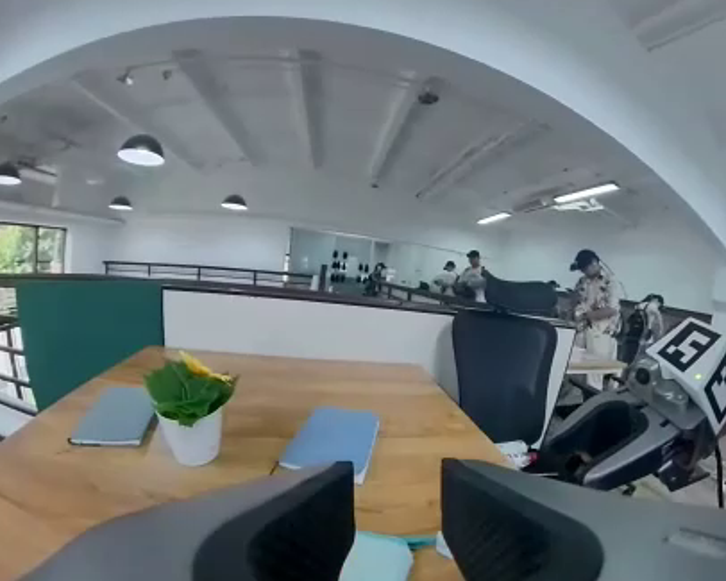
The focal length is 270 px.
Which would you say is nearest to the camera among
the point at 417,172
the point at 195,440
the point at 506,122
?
the point at 195,440

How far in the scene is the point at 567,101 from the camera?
41.64 inches

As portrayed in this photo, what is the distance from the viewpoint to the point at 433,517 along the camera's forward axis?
29.6cm

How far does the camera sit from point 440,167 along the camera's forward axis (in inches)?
190.11

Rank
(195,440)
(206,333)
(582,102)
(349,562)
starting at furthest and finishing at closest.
(582,102) > (206,333) > (195,440) > (349,562)

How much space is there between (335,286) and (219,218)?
2761 millimetres

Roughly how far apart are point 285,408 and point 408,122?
416.1cm

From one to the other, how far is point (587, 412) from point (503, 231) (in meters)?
6.015

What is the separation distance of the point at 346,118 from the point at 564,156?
10.602 feet

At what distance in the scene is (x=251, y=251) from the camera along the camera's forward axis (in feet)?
17.835

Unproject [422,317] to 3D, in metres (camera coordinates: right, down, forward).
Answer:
(0.218, 0.097, 0.969)

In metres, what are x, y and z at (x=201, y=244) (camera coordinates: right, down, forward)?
(-3.314, -1.005, 5.270)

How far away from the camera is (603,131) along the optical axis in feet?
3.619

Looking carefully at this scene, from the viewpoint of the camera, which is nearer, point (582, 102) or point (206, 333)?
point (206, 333)

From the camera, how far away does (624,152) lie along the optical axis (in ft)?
3.847

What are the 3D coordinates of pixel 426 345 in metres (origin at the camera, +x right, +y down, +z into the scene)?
(0.237, 0.207, 0.980)

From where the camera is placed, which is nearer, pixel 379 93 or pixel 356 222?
pixel 379 93

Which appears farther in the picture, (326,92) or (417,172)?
(417,172)

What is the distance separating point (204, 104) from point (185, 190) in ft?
7.315

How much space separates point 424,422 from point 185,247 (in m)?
6.135

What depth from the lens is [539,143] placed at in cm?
311.4

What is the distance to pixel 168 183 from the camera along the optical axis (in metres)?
4.905

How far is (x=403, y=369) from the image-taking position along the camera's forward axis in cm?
91.3
